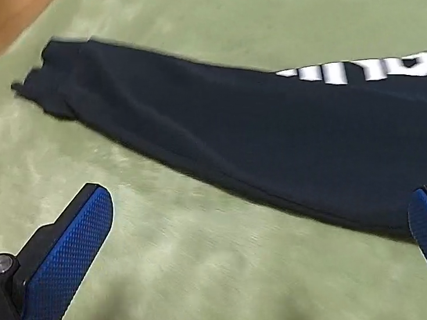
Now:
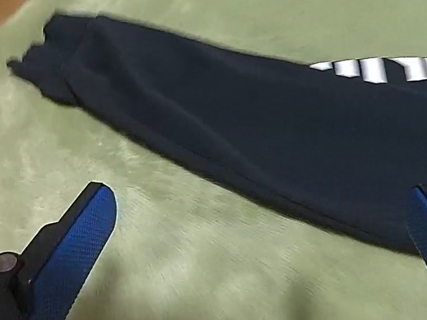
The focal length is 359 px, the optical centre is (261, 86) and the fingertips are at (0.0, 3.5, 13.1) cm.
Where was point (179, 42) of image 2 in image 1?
[162, 60]
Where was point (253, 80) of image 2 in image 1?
[226, 89]
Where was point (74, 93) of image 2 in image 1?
[72, 109]
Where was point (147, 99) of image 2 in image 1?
[134, 110]
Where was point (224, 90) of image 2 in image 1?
[201, 99]
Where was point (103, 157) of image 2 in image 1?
[98, 161]
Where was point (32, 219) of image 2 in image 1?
[40, 215]
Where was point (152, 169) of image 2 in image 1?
[141, 169]
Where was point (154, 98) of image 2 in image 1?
[140, 109]
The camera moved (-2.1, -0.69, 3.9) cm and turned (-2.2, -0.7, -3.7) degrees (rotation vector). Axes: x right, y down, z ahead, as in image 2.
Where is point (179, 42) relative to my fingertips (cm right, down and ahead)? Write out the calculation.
In image 1: (162, 60)
Lens distortion: too large to triangulate
Estimated depth ≈ 30.3 cm
Right of the camera ≈ -7.1 cm
Down from the camera ≈ -3.8 cm
From the fingertips = (right, down, depth) - fingertips = (-7.1, -3.8, 30.3) - (0.0, 3.5, 13.1) = (-7.1, -7.3, 17.2) cm
Is that point where the fingertips would close? no
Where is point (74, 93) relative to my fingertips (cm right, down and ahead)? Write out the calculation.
In image 1: (72, 109)
Lens distortion: too large to triangulate
Estimated depth ≈ 24.9 cm
Right of the camera ≈ -14.4 cm
Down from the camera ≈ 0.5 cm
From the fingertips = (right, down, depth) - fingertips = (-14.4, 0.5, 24.9) - (0.0, 3.5, 13.1) = (-14.4, -3.0, 11.8) cm
Is that point where the fingertips would close? no
